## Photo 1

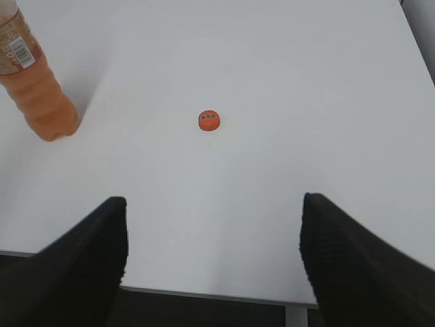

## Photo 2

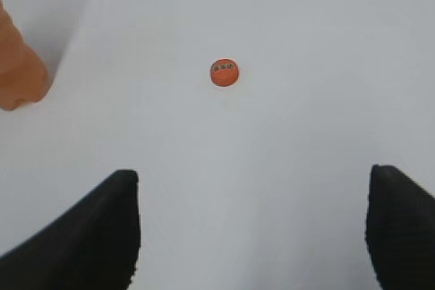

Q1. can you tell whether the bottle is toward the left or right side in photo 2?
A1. Left

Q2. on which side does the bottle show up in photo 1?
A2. Left

